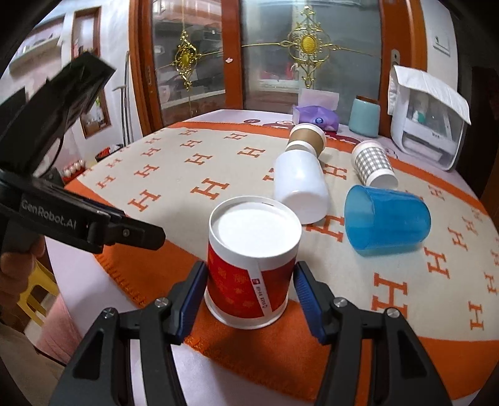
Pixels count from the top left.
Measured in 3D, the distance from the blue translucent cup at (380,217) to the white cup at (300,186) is 9 cm.
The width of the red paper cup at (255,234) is 5 cm.
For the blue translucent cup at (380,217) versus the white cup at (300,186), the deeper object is the white cup.
